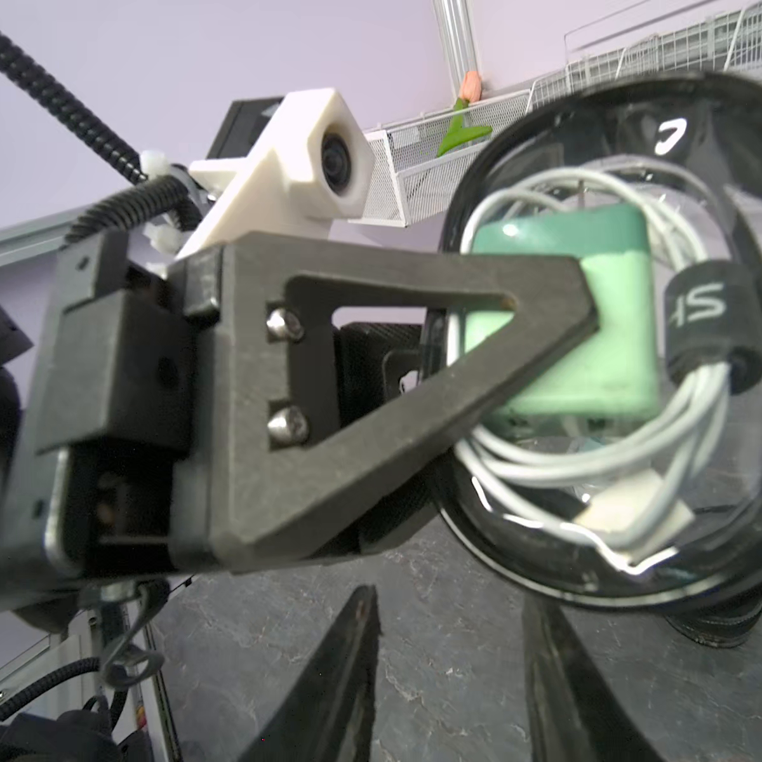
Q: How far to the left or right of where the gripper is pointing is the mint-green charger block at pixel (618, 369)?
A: For the mint-green charger block at pixel (618, 369): 30 millimetres right.
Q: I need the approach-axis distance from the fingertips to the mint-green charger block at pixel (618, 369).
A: The mint-green charger block at pixel (618, 369) is 6 millimetres ahead.
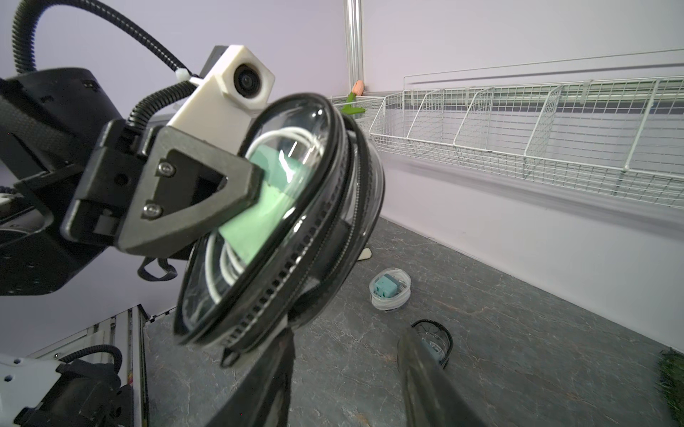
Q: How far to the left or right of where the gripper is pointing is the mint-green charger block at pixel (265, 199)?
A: For the mint-green charger block at pixel (265, 199): 31 millimetres left.
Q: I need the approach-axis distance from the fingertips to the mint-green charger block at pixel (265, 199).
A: The mint-green charger block at pixel (265, 199) is 21 millimetres ahead.
